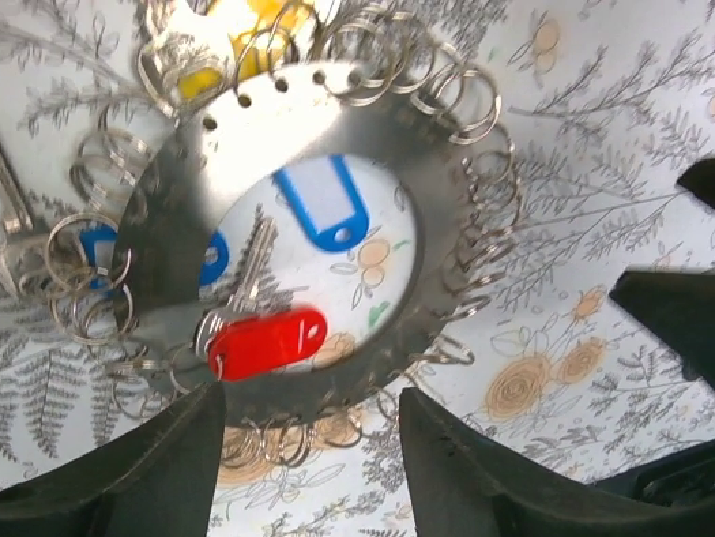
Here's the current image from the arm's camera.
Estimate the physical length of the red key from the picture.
4.8 cm or so.

